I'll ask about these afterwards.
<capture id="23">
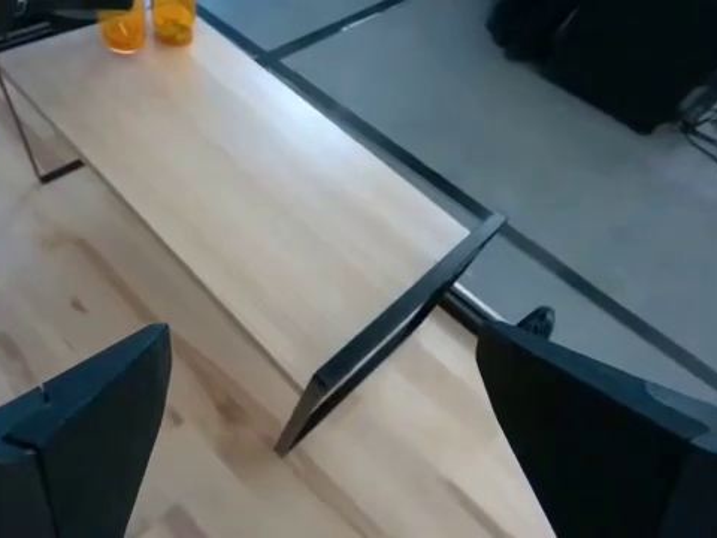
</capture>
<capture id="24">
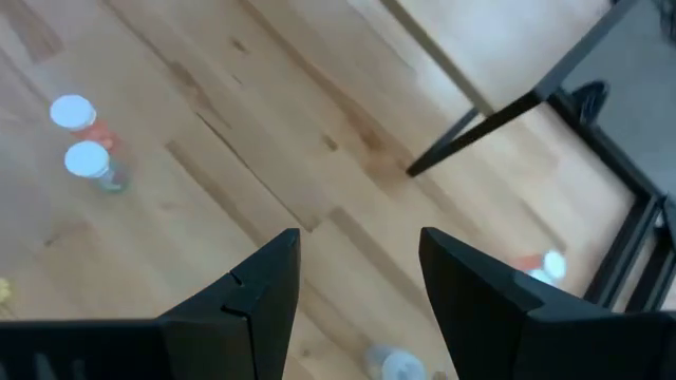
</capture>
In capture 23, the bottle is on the left.
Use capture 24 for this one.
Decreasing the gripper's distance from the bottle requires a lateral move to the left.
